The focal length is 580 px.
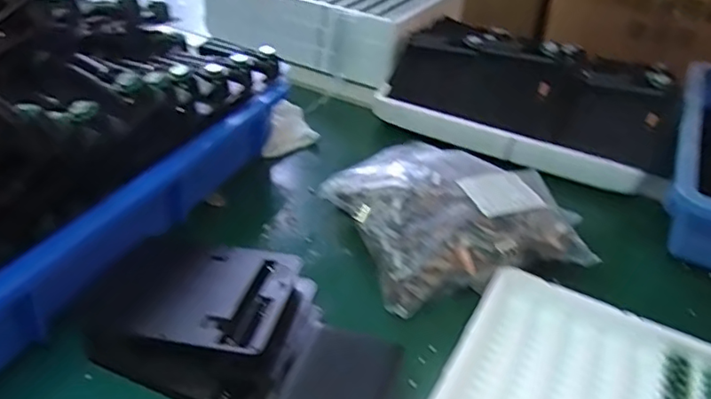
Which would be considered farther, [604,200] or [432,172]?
[604,200]

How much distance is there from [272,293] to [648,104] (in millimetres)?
490

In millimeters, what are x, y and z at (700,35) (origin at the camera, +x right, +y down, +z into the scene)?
(1013, -483, 1688)

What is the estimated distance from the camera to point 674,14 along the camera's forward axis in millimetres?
1714

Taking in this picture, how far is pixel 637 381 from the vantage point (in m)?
0.417

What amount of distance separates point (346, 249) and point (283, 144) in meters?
0.184

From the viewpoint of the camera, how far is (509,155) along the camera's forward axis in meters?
0.672

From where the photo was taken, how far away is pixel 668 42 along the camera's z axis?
1.741 metres

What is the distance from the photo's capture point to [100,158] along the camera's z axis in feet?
1.465

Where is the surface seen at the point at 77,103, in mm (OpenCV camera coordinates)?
(-204, -71, 435)

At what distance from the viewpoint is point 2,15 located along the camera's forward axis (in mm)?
487

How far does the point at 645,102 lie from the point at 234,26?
63.5 cm

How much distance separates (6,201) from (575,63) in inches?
24.99

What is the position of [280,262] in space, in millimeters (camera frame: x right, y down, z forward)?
(-60, 51, 472)

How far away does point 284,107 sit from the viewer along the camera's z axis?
713 mm

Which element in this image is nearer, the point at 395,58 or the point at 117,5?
the point at 117,5

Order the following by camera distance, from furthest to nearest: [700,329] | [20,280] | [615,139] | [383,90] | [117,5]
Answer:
[383,90] → [615,139] → [117,5] → [700,329] → [20,280]

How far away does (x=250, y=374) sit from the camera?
15.52 inches

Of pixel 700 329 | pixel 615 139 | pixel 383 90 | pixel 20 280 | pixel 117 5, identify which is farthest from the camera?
pixel 383 90

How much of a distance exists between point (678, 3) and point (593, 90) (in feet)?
4.289

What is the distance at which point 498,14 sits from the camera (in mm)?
2163

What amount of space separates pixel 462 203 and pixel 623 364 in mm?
180

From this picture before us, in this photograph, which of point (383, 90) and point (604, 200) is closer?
point (604, 200)
